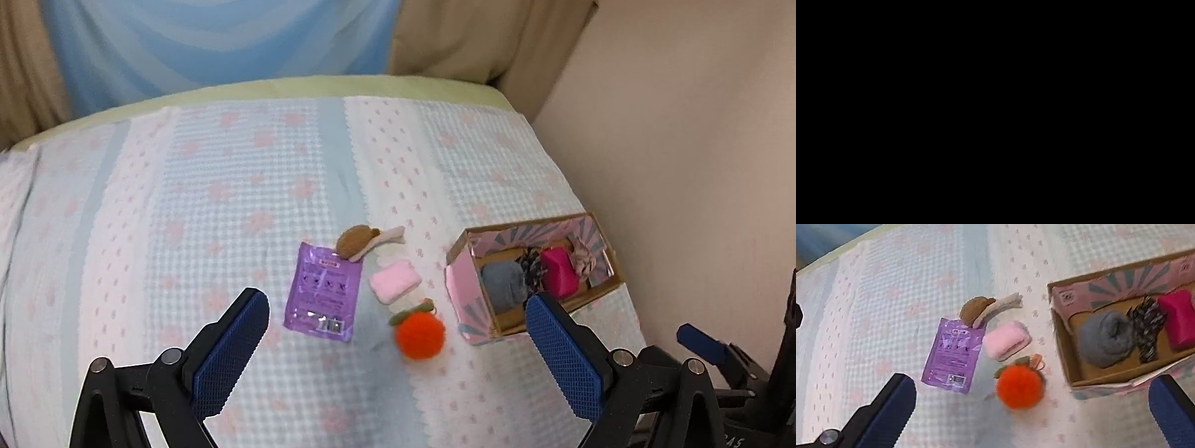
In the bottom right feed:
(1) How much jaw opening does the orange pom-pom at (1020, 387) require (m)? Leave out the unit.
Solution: 0.079
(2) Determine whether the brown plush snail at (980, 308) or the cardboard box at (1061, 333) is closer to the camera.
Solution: cardboard box
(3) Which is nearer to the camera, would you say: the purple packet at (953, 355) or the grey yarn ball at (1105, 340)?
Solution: grey yarn ball
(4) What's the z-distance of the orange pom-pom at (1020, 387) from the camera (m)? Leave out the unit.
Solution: 0.417
